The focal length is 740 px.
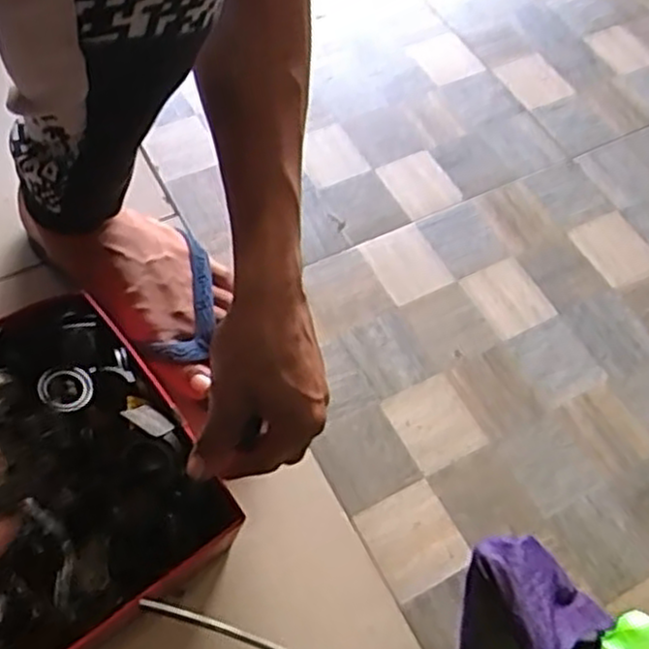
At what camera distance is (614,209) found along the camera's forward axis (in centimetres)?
78.2

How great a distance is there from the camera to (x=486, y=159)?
2.546 ft

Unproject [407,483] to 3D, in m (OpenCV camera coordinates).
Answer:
(0.059, 0.120, 0.610)

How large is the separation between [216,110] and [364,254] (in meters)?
0.275

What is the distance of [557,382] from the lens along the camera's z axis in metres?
0.673

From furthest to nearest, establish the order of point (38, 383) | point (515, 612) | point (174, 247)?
point (174, 247) > point (38, 383) > point (515, 612)

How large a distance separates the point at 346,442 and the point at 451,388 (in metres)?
0.105

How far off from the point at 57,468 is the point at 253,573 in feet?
0.527

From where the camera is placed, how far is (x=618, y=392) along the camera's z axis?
69.0 cm

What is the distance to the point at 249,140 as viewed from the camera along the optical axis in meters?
0.437

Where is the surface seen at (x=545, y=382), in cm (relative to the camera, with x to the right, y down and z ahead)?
(18.0, 4.4, 67.3)

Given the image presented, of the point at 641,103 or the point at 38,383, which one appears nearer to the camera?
the point at 38,383

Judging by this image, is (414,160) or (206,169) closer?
(206,169)

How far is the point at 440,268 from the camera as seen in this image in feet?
2.318

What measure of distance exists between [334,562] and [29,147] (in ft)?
1.208

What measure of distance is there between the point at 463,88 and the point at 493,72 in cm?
4.9

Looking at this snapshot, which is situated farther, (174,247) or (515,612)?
(174,247)

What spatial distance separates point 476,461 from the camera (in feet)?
2.081

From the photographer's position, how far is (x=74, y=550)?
464mm

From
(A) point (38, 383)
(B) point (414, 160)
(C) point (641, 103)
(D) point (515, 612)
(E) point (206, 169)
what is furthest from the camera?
(C) point (641, 103)

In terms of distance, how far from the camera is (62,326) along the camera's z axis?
1.661ft

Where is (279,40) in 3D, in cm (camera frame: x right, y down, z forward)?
(-2.6, -16.6, 41.7)

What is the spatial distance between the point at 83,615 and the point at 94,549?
3.7 cm
